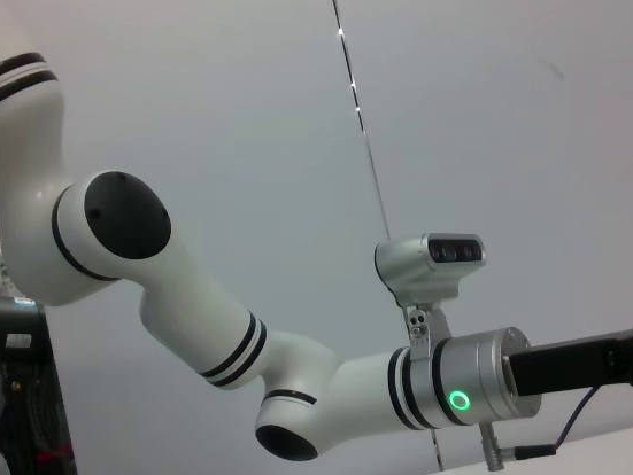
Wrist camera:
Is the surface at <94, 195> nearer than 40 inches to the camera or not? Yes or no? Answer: Yes.
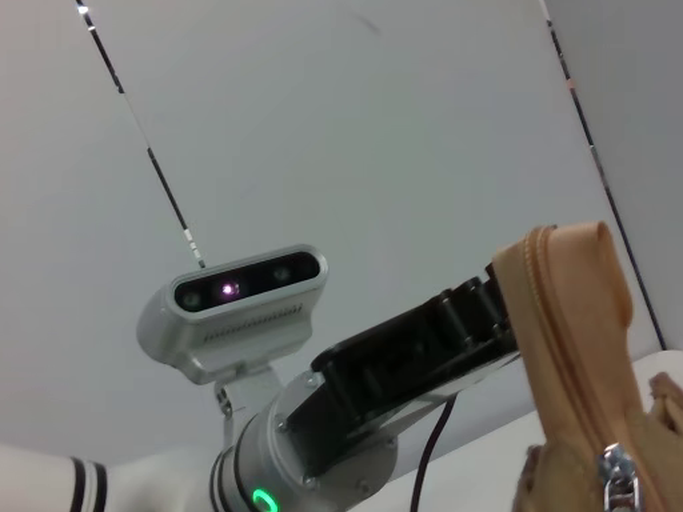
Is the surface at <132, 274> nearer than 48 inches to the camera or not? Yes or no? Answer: Yes.
